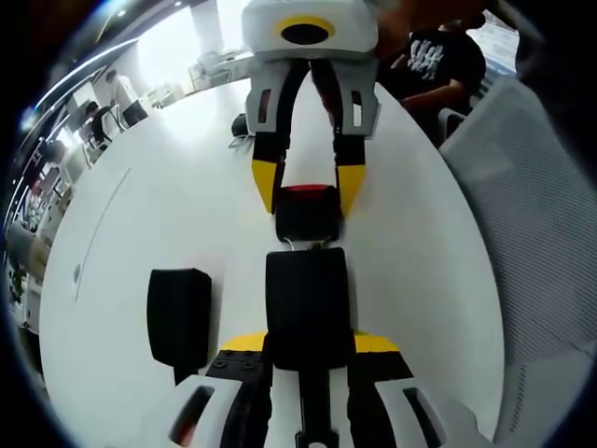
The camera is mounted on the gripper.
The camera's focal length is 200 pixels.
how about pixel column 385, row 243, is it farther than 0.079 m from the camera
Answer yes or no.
Yes
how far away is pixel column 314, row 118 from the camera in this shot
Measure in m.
0.256 m
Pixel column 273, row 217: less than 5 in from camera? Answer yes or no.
No
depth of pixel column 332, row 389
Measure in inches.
4.0 in
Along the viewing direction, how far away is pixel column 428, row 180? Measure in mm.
184 mm
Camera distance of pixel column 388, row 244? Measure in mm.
151 mm
